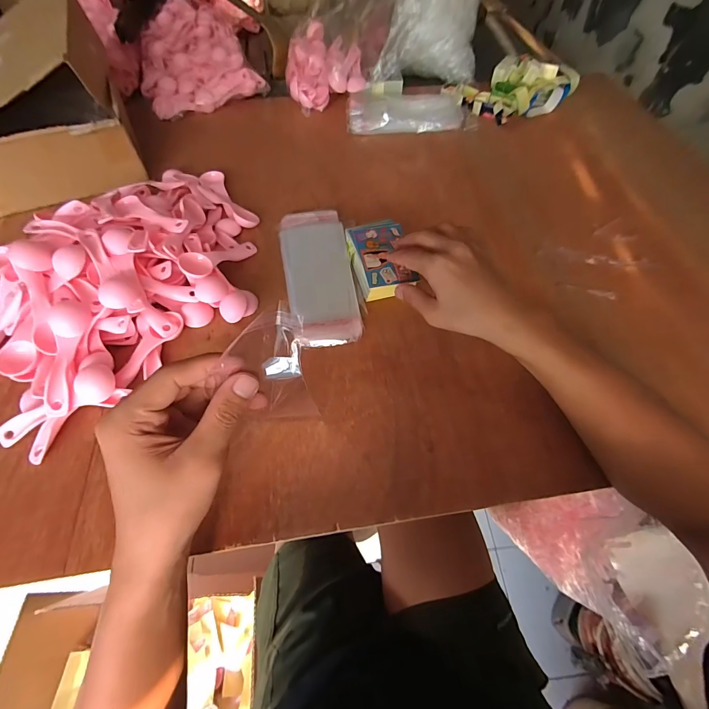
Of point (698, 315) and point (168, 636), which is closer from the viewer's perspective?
point (168, 636)

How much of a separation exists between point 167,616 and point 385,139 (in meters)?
0.719

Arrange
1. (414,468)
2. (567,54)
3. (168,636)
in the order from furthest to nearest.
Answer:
(567,54), (414,468), (168,636)

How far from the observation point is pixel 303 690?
392 millimetres

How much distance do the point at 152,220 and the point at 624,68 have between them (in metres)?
1.813

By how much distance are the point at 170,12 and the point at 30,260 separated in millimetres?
768

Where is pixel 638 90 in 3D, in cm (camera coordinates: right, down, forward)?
(102.9, -95.6, 129.3)

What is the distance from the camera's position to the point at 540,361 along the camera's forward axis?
0.317 meters

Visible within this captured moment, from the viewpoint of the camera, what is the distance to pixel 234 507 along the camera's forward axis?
314 millimetres

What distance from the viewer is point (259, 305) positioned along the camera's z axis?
0.439 metres

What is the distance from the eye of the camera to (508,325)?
32.5 centimetres

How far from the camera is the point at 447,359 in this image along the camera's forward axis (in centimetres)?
39.9

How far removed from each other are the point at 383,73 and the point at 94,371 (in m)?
0.657

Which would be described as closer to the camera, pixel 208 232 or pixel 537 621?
pixel 208 232

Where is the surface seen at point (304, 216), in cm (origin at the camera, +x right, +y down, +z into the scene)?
(-7.3, -20.1, 51.9)

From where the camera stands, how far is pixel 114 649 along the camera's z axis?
0.703ft

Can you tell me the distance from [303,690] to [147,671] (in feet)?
0.798

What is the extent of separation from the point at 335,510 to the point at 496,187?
1.762 feet

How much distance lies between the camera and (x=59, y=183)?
0.532m

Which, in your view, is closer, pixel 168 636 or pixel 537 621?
pixel 168 636

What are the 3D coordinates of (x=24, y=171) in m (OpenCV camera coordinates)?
(-0.461, -0.256, 0.499)

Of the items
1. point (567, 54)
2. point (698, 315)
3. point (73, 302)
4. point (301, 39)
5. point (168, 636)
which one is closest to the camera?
point (168, 636)

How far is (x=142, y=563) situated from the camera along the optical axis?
201 mm
